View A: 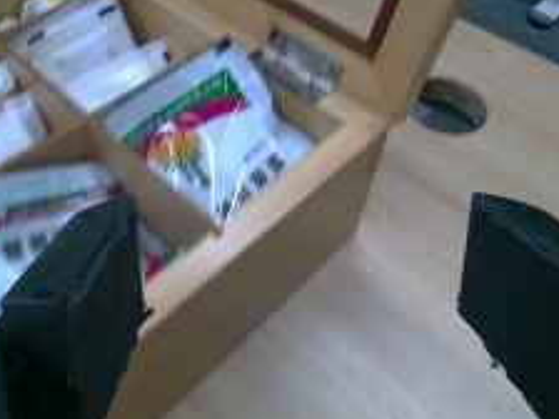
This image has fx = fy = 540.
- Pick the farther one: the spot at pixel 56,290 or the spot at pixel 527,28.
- the spot at pixel 527,28
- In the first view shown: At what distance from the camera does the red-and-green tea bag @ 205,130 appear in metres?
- around 0.218 meters
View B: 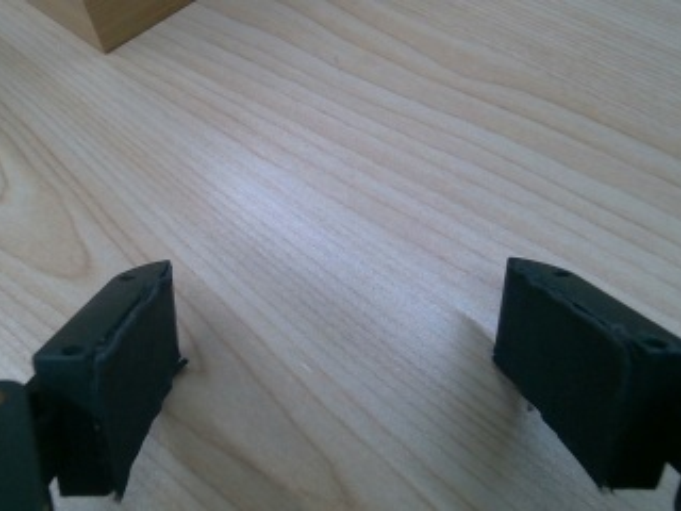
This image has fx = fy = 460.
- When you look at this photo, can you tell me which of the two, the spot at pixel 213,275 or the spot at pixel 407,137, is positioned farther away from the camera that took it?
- the spot at pixel 407,137
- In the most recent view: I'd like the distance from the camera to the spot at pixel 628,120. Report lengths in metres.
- around 0.148 meters
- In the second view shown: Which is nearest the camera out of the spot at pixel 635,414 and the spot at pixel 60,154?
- the spot at pixel 635,414
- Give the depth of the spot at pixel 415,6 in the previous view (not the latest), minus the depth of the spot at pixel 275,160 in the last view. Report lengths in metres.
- 0.058 meters
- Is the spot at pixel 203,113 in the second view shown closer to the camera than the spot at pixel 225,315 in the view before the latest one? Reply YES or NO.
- YES
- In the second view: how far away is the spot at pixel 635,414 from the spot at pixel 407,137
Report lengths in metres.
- around 0.095 meters
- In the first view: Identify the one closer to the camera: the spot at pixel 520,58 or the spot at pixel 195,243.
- the spot at pixel 195,243
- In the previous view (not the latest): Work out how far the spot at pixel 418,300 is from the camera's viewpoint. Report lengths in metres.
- around 0.246 meters
